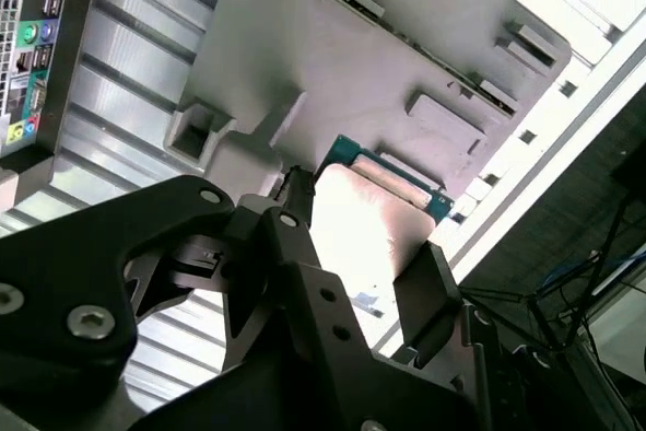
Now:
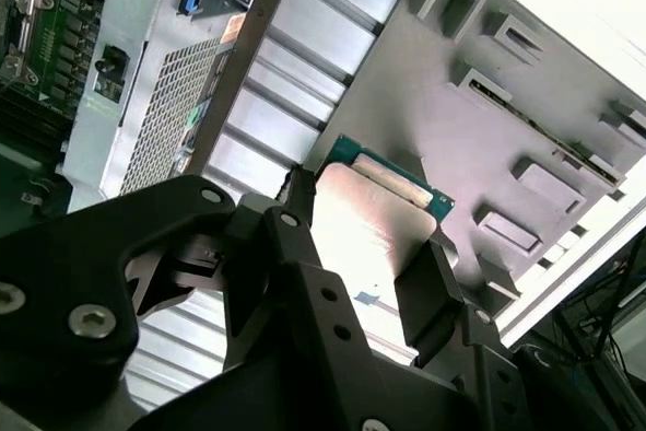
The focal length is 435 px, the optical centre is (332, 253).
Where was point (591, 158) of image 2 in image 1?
[483, 84]
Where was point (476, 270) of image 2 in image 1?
hidden
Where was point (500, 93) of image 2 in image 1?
[369, 5]
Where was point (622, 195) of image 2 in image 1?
[533, 136]
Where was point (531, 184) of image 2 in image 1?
[425, 119]
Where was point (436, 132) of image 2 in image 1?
[317, 62]
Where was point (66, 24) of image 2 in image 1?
out of view
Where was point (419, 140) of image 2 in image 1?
[299, 72]
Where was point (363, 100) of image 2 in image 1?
[231, 25]
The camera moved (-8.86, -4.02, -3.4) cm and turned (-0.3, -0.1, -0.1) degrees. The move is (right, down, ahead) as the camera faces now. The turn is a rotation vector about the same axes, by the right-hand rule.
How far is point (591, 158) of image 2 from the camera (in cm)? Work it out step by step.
Match in image 1: (483, 84)
Lens distortion: small
With the camera's turn undone = (483, 84) rotated by (0.3, 0.1, 0.1) degrees = (484, 82)
Disparity in x = 484 - 591 = -107 px
Pixels from centre = 484 - 332 = 152 px
Depth = (focal length × move right - pixels from centre × move ahead) / disparity = (435 × (-8.86) - 152 × (-3.4)) / (-107) = (-3854.1 - (-516.8)) / (-107) = -3337.3 / (-107) = 31.2 cm
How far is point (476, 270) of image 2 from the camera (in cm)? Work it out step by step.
Match in image 1: hidden, so can't triangulate
Estimated depth ≈ 39.0 cm
